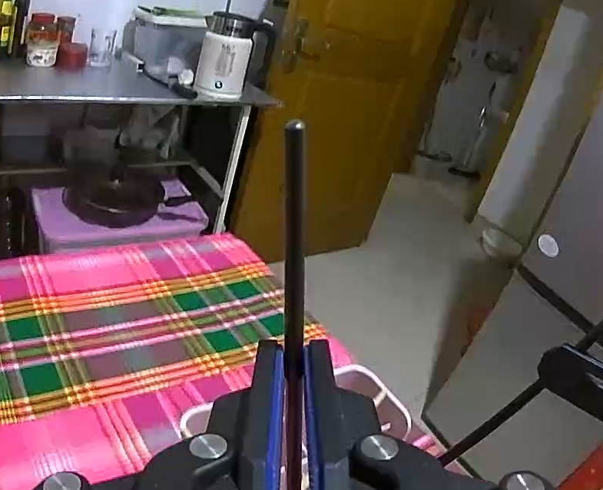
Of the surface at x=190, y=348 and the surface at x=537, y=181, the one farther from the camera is the surface at x=537, y=181.
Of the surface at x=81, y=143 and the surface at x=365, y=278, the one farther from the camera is the surface at x=365, y=278.
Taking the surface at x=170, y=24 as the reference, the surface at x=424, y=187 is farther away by 2.2 m.
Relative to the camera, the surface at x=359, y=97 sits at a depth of 1.8 m.
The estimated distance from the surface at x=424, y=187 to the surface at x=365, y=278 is 1.6 m.
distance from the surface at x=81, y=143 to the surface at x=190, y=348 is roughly 1.2 m
